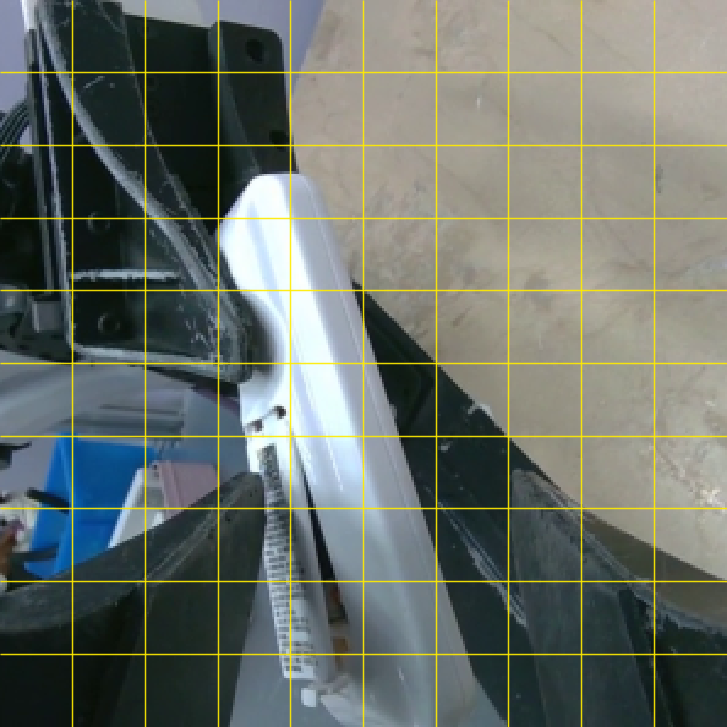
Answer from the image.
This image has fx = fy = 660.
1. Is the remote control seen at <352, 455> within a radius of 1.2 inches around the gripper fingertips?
yes
